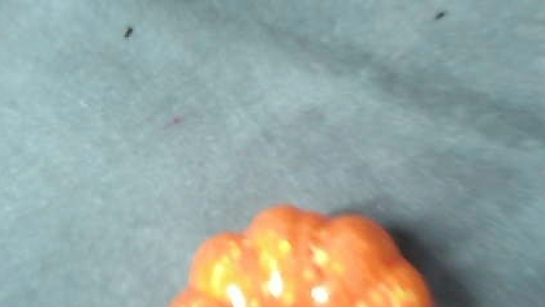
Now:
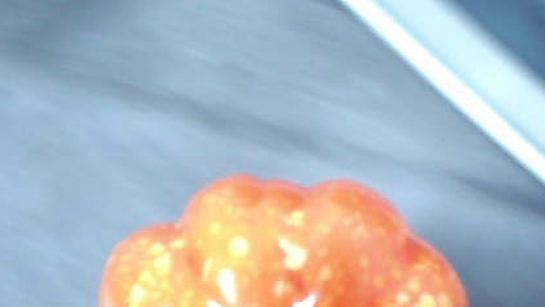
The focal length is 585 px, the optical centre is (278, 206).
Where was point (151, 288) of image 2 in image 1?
moved
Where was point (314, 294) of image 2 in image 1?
moved
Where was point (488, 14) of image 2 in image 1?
out of view
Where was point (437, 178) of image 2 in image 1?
out of view
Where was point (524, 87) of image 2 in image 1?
out of view
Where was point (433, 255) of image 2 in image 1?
moved
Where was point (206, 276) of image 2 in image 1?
moved
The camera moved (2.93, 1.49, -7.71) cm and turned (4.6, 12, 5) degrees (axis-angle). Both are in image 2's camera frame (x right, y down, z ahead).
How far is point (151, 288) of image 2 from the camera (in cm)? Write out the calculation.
In image 1: it moved, so can't triangulate
Depth: about 9.9 cm
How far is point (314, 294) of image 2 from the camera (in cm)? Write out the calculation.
In image 1: it moved, so can't triangulate
Depth: about 9.5 cm
